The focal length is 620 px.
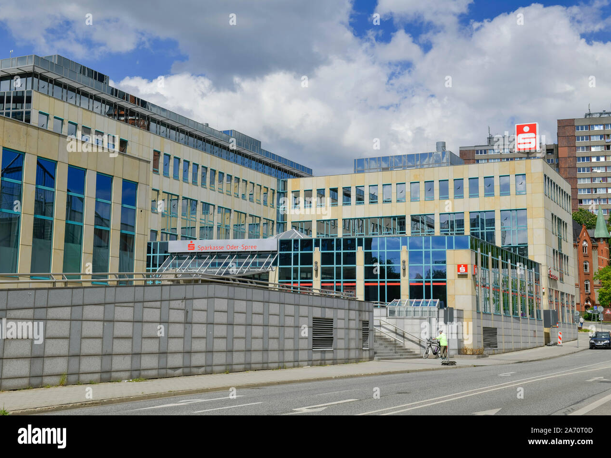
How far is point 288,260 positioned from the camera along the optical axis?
50.9 meters

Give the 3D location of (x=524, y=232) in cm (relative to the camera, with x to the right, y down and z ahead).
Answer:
(2182, 36, 6216)

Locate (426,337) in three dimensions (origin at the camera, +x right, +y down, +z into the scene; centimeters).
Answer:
(749, 673, 3853)

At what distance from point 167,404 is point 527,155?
6512 cm

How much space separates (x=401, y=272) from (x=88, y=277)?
1054 inches

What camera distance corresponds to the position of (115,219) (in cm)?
2786

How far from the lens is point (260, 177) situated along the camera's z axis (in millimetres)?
69936

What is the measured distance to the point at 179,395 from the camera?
51.1ft

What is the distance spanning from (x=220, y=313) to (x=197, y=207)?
38.9 meters

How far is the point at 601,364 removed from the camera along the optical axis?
99.3 feet

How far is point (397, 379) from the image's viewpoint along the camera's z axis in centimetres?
2136

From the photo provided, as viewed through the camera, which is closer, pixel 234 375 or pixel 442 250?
pixel 234 375

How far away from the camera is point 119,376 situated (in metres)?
18.5

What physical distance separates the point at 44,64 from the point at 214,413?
43.9 m

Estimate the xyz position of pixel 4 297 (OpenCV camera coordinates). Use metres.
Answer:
(-7.65, 1.75, 15.86)

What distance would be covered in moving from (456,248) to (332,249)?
33.6 ft

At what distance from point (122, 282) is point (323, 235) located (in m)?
48.9

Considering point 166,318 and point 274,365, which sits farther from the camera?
point 274,365

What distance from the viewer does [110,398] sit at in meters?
13.9

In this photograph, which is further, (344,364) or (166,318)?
(344,364)

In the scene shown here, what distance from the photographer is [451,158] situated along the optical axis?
6838cm
